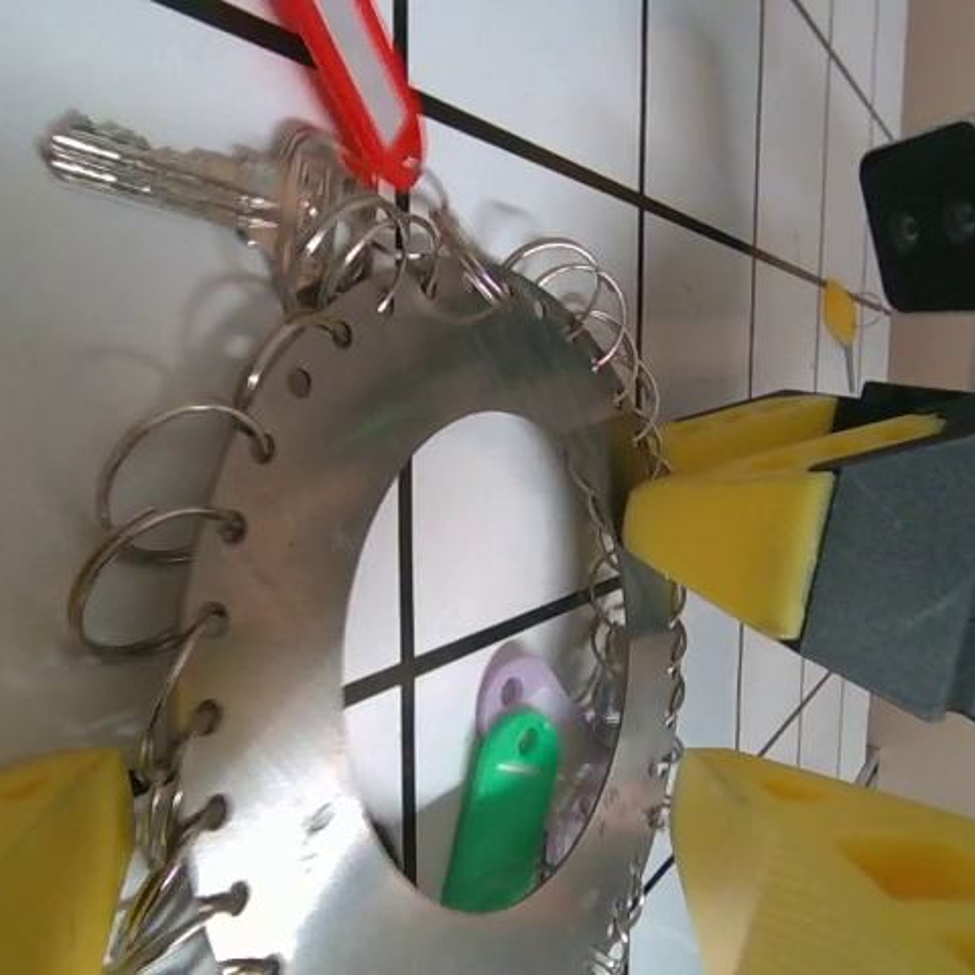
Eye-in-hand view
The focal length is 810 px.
Robot self-check: advance 4 centimeters in gripper direction; still short of the plate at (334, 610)? Return a boolean. -> false
I need to point straight at the plate. How much left/right, how much up/down? -> left 1.0 centimeters, up 0.6 centimeters
Is it an upward or downward move in the gripper's image to point at the red tag? -> up
Before grasping the silver key, what lateral and vertical alignment move is needed? -> left 3.0 centimeters, up 6.3 centimeters
Along the gripper's pointing direction, how far is the fingertip plane from the red tag? -> around 6.4 centimeters
What side-to-side motion aligns the claw with the red tag? -> left 0.7 centimeters
